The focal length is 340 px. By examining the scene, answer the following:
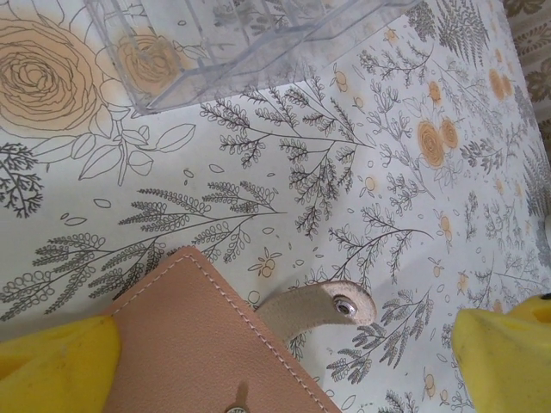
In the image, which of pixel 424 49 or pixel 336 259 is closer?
pixel 336 259

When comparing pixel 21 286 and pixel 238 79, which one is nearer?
pixel 21 286

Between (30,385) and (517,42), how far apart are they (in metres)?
0.680

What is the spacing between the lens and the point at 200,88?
0.483 ft

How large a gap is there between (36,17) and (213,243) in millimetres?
100

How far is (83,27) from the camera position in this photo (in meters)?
0.122

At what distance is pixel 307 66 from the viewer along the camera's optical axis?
0.195 metres

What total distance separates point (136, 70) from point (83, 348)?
0.102 meters

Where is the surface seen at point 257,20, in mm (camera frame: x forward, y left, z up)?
(176, 11, 99)

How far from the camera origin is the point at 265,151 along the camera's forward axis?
0.538 ft

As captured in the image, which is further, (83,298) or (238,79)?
(238,79)

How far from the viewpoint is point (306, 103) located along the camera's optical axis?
0.189m

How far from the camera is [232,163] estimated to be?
5.95 inches

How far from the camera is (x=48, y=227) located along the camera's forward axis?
10.5 cm

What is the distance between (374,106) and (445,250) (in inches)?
4.84

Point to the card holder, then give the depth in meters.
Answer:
[198,344], 0.104 meters

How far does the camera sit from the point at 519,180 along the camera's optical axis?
1.297ft

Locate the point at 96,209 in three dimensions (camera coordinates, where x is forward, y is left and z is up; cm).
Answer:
(11.4, 6.2, -0.1)
